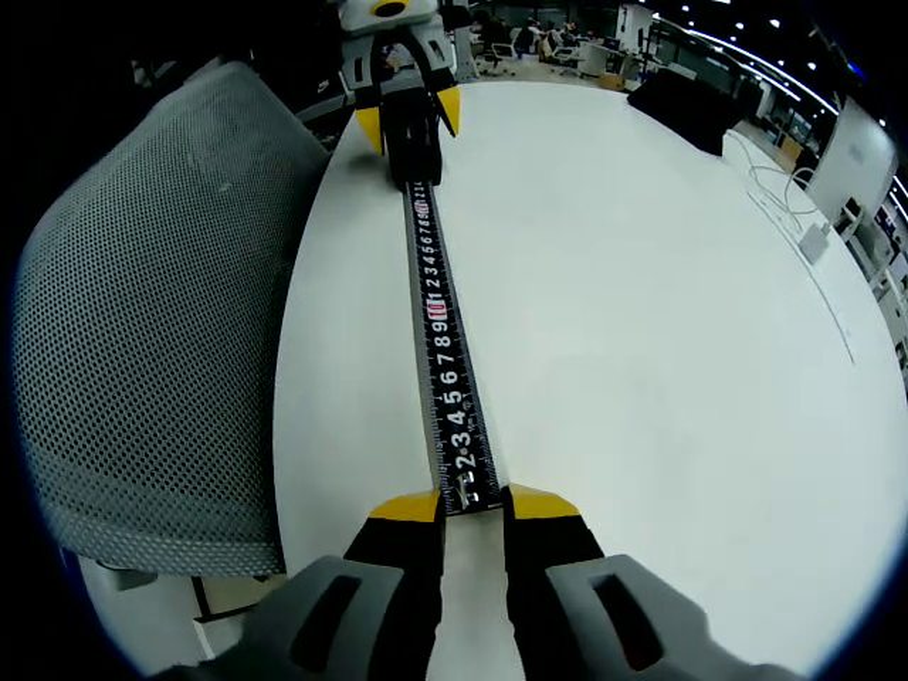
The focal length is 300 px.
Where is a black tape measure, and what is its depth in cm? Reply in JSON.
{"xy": [456, 426], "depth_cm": 13.8}
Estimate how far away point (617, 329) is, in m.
0.16
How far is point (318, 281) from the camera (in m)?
0.19
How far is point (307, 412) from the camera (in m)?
0.15
